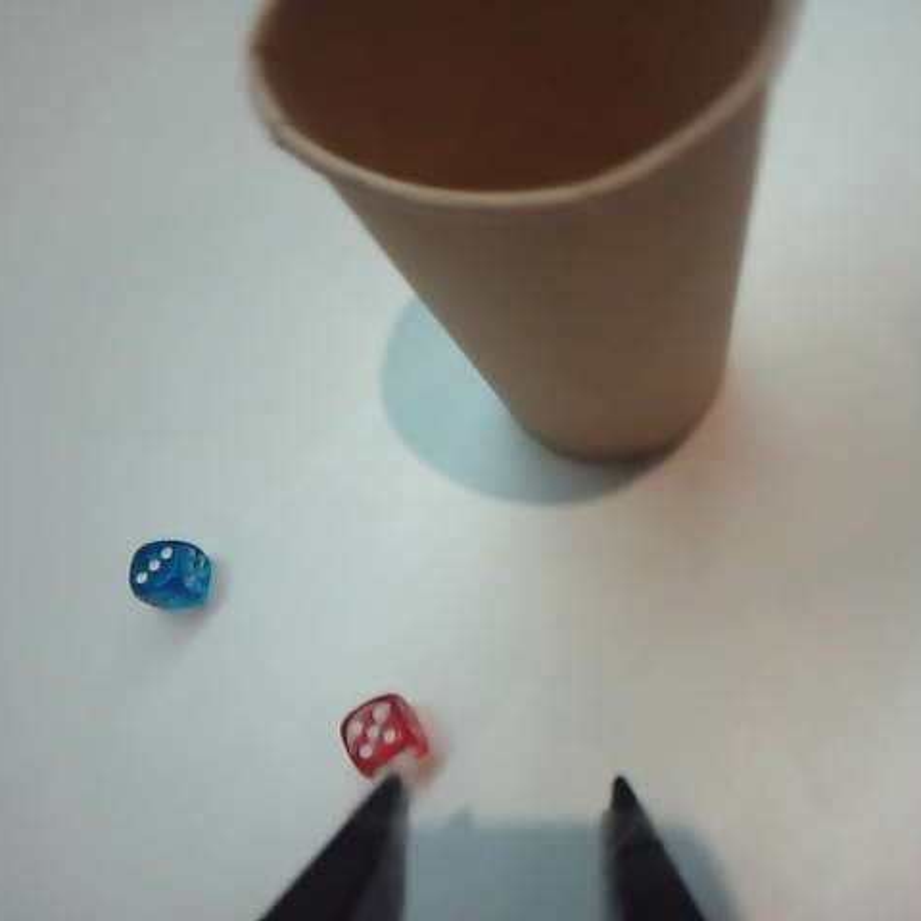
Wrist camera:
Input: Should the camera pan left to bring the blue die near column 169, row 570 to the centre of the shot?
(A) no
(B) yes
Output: (B)
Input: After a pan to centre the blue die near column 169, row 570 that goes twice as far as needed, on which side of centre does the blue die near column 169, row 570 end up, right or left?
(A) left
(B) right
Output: (B)
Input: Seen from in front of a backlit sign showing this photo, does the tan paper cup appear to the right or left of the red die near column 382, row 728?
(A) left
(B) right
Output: (B)
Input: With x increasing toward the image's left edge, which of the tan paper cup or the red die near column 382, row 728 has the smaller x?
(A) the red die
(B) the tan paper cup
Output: (B)
